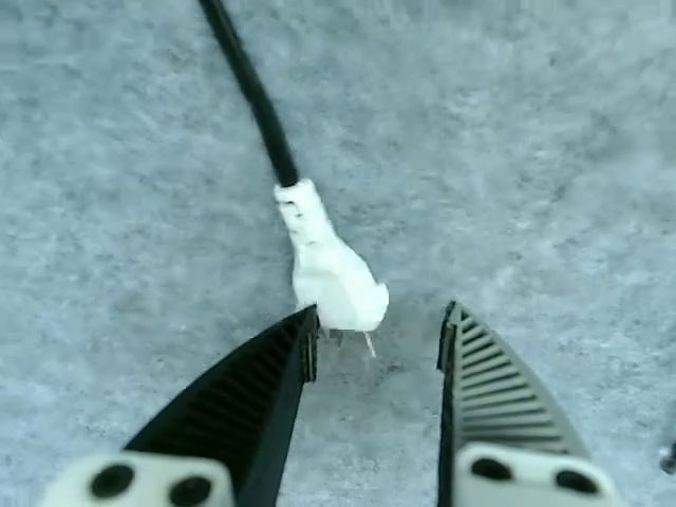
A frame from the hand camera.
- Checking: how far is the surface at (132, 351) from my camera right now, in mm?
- 155 mm
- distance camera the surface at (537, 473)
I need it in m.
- 0.075 m
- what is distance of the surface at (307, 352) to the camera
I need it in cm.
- 12.5 cm
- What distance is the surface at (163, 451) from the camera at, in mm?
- 81 mm
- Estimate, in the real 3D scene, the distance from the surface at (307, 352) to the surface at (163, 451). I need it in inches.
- 2.0 in
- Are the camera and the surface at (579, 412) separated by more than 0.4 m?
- no
